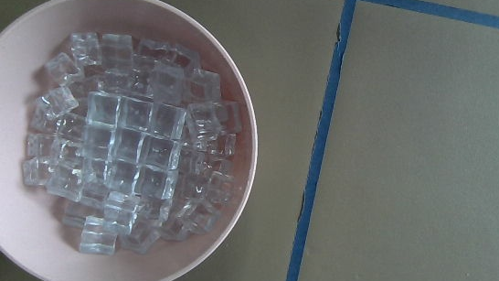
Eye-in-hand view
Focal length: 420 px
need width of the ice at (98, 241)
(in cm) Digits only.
2.5

